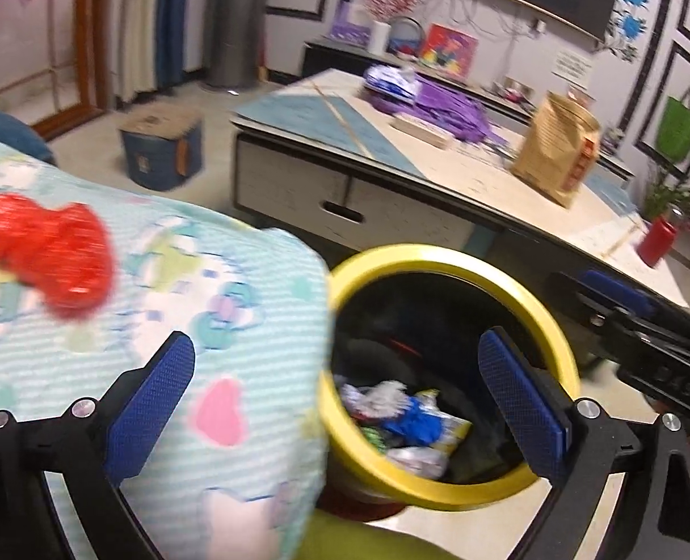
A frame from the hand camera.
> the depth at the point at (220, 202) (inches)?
Estimated at 45.7 in.
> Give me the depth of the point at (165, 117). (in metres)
Around 1.057 m.
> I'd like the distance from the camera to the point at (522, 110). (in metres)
Somewhere near 1.508 m.
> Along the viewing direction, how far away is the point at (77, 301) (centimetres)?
15.7 cm, roughly.
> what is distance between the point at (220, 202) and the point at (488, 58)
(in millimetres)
About 1704 mm.
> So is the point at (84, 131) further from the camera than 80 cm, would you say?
Yes
